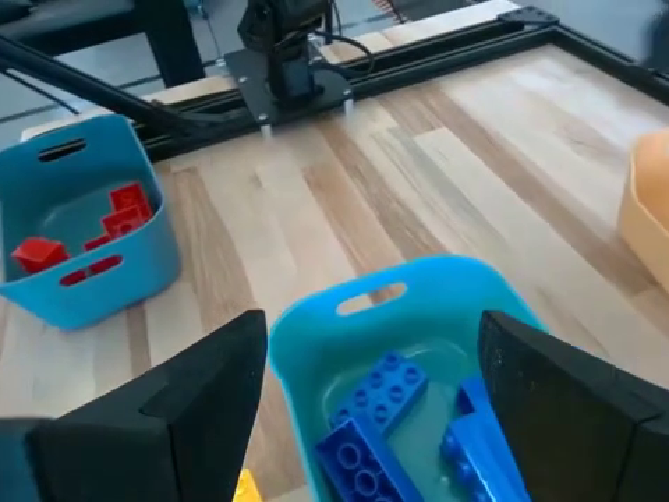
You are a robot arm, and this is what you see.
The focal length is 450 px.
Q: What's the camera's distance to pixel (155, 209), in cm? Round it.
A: 43
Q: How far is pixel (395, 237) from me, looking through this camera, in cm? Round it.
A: 41
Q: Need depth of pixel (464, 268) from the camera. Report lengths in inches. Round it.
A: 11
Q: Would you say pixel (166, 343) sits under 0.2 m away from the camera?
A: No
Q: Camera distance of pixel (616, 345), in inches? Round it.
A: 12
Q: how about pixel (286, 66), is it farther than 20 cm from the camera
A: Yes
